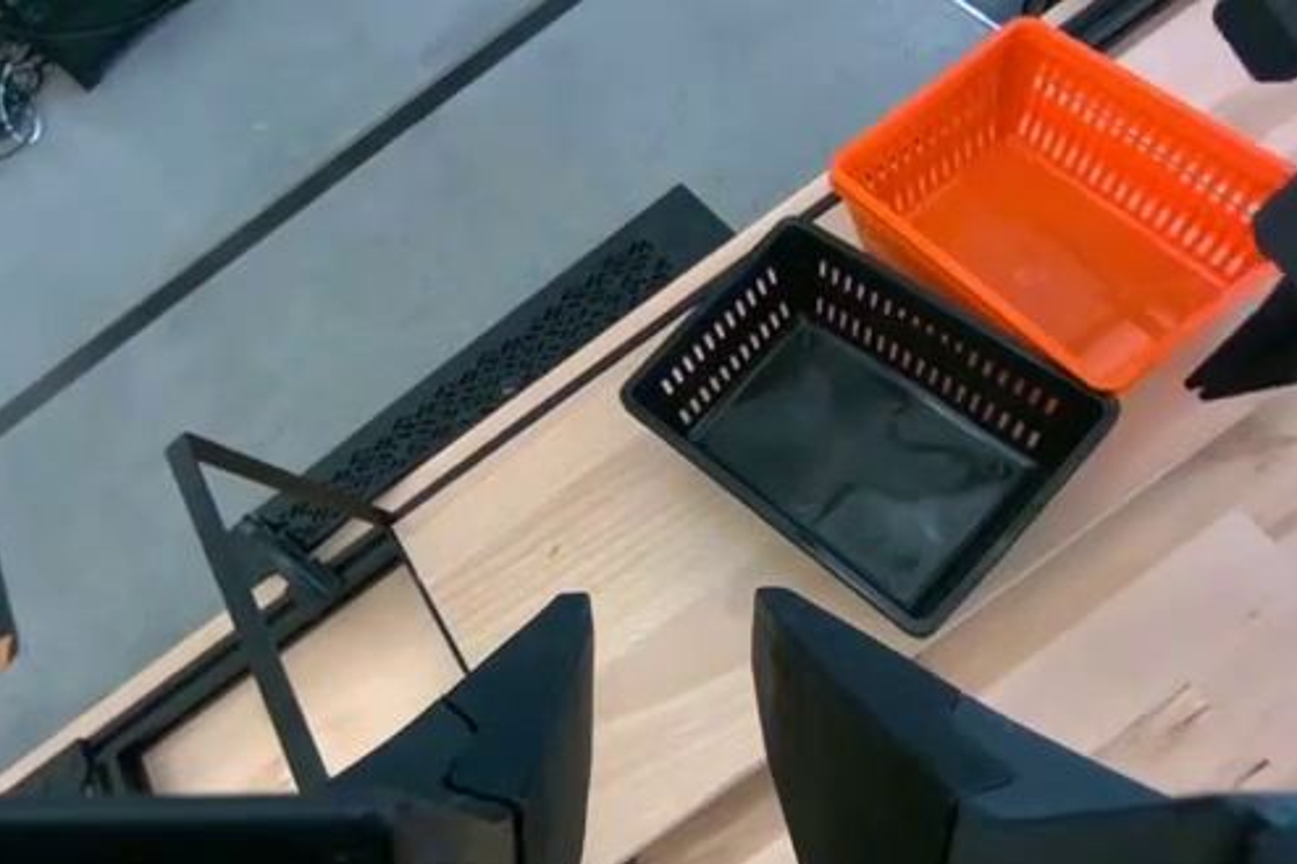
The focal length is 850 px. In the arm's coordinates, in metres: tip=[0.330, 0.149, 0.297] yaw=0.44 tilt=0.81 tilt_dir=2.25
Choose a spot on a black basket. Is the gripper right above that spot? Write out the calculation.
Black basket: at (872, 450)
Spot straight below the gripper: (777, 792)
Offset right in the image: about 0.056 m
Offset up in the image: about 0.144 m
Image right, in the arm's axes = (cos(yaw), sin(yaw)) = (cos(0.44), sin(0.44)) = (0.905, 0.426)
Image up, in the arm's axes = (-sin(yaw), cos(yaw)) = (-0.426, 0.905)
Move = offset right * image right + offset up * image up = 0.056 * (0.905, 0.426) + 0.144 * (-0.426, 0.905) = (-0.011, 0.154) m
Target = tip + move = (0.330, 0.149) + (-0.011, 0.154) = (0.319, 0.303) m
Distance to move = sqrt((-0.011)^2 + 0.154^2) = 0.154 m
Lined up (within 0.02 m)? 0.154 >= 0.02, so no
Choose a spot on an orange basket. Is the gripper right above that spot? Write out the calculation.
Orange basket: at (1059, 195)
Spot straight below the gripper: (777, 792)
Offset right in the image: about 0.160 m
Offset up in the image: about 0.266 m
Image right, in the arm's axes = (cos(yaw), sin(yaw)) = (cos(0.44), sin(0.44)) = (0.905, 0.426)
Image up, in the arm's axes = (-sin(yaw), cos(yaw)) = (-0.426, 0.905)
Move = offset right * image right + offset up * image up = 0.160 * (0.905, 0.426) + 0.266 * (-0.426, 0.905) = (0.031, 0.309) m
Target = tip + move = (0.330, 0.149) + (0.031, 0.309) = (0.361, 0.458) m
Distance to move = sqrt(0.031^2 + 0.309^2) = 0.311 m
Lined up (within 0.02 m)? 0.311 >= 0.02, so no
